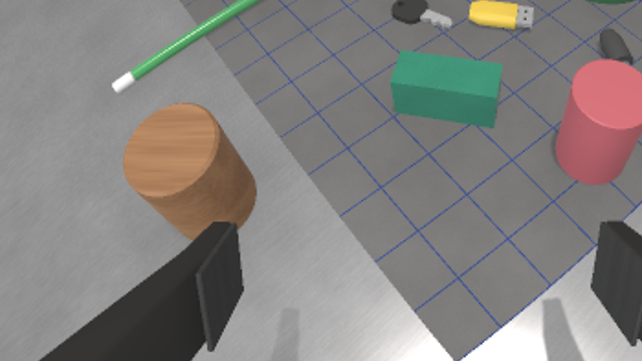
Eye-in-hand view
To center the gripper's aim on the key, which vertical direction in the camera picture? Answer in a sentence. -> In the wrist camera frame, the gripper points at the key by going up.
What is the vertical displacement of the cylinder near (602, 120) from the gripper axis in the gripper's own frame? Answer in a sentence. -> The TCP, moving up or down in the tool frame to center on the cylinder near (602, 120), needs to go 1.1 inches up.
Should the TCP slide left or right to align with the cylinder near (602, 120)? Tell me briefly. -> Measured against the claw, the cylinder near (602, 120) lies right.
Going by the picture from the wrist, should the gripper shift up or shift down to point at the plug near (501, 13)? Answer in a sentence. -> Going by the hand-eye camera, the hand must shift toward the plug near (501, 13) up.
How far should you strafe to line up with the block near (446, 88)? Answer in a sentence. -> I need to move sideways to line up with the block near (446, 88), and the move is 0.7 inches to the right.
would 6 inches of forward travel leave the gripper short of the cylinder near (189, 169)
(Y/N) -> N
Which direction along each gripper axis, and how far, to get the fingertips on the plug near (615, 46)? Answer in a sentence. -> Seen from the gripper's frame, the fingertips reach the plug near (615, 46) by moving 4.3 inches to the right, 2.1 inches up and 5.2 inches forward.
